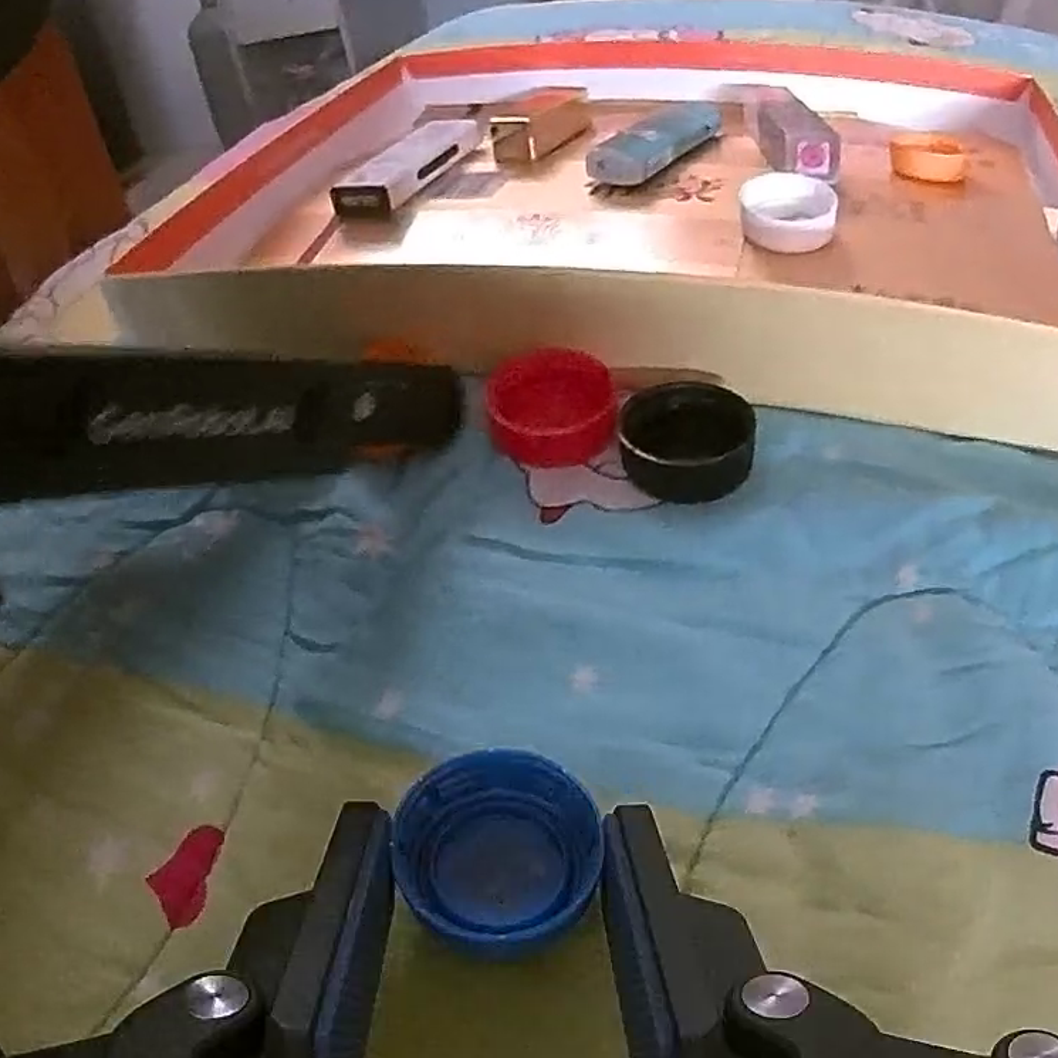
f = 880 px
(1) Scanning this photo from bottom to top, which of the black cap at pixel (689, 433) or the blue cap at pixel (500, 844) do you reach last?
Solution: the black cap
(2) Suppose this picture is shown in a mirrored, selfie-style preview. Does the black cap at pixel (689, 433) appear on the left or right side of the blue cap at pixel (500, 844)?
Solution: left
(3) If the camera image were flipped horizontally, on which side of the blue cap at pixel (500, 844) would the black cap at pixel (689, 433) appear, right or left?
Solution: left
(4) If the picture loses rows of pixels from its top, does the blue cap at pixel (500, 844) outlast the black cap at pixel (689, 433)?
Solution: yes
